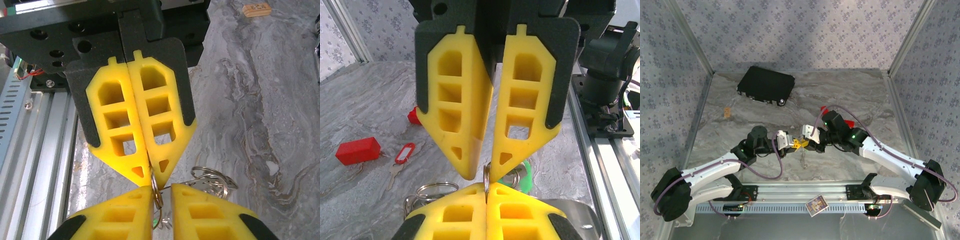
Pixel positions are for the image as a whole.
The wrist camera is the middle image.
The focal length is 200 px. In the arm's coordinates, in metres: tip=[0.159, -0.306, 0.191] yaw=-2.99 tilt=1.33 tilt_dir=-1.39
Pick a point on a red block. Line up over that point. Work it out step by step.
Red block: at (357, 150)
Spot straight below the gripper: (485, 194)
Offset right in the picture ~ -0.234 m
Offset up in the picture ~ 0.172 m
Picture right, in the arm's axes = (cos(yaw), sin(yaw)) = (cos(-2.99), sin(-2.99)) = (-0.989, -0.151)
Picture up, in the arm's axes = (-sin(yaw), cos(yaw)) = (0.151, -0.989)
Move = offset right * picture right + offset up * picture up = -0.234 * (-0.989, -0.151) + 0.172 * (0.151, -0.989) = (0.257, -0.135) m
Goal = tip + move = (0.159, -0.306) + (0.257, -0.135) = (0.416, -0.441) m
Length of the move = sqrt(0.257**2 + (-0.135)**2) = 0.290 m
Lined up before moving (within 0.02 m)? 0.290 >= 0.02, so no
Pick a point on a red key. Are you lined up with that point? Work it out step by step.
Red key: at (402, 154)
Spot straight below the gripper: (485, 194)
Offset right in the picture ~ -0.167 m
Offset up in the picture ~ 0.180 m
Picture right, in the arm's axes = (cos(yaw), sin(yaw)) = (cos(-2.99), sin(-2.99)) = (-0.989, -0.151)
Picture up, in the arm's axes = (-sin(yaw), cos(yaw)) = (0.151, -0.989)
Move = offset right * picture right + offset up * picture up = -0.167 * (-0.989, -0.151) + 0.180 * (0.151, -0.989) = (0.192, -0.153) m
Goal = tip + move = (0.159, -0.306) + (0.192, -0.153) = (0.351, -0.459) m
Length of the move = sqrt(0.192**2 + (-0.153)**2) = 0.246 m
Lined up (within 0.02 m)? 0.246 >= 0.02, so no
